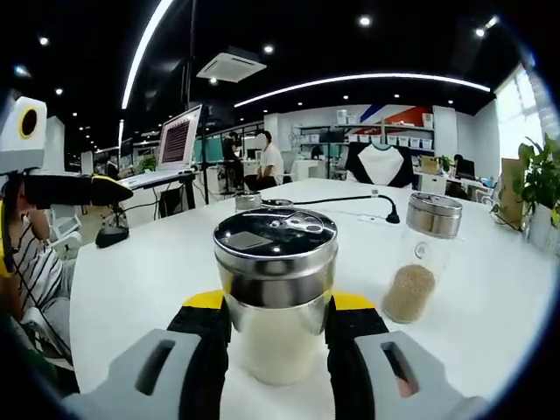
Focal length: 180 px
the surface at [369, 332] vs the surface at [314, 199], which is further away the surface at [314, 199]
Which has more distance from the camera: the surface at [136, 239] or the surface at [410, 147]? the surface at [410, 147]
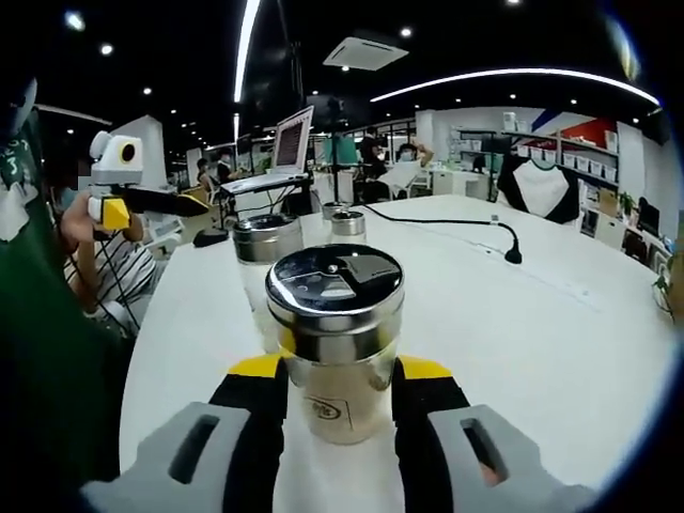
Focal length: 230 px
the surface at [402, 171] vs the surface at [383, 377], which is further away the surface at [402, 171]
Which has more distance from the camera: the surface at [289, 312] or the surface at [487, 289]? the surface at [487, 289]
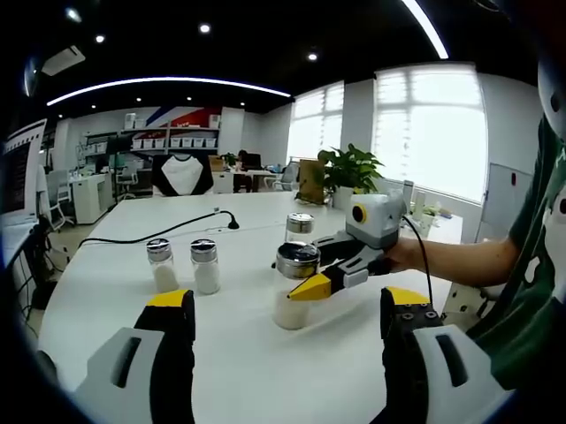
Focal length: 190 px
the surface at [256, 133] vs the surface at [256, 260], which is further away the surface at [256, 133]
Which has more distance from the camera: the surface at [378, 94] or the surface at [223, 321]? the surface at [378, 94]
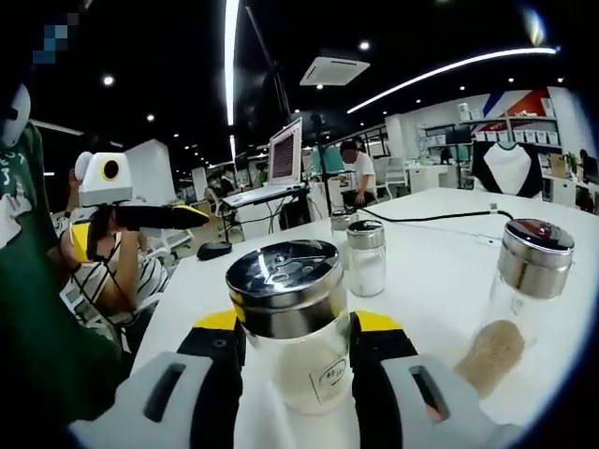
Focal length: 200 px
the surface at [421, 267] vs the surface at [177, 295], which is further away the surface at [177, 295]
Which has more distance from the camera: the surface at [354, 71] or the surface at [378, 329]? the surface at [354, 71]
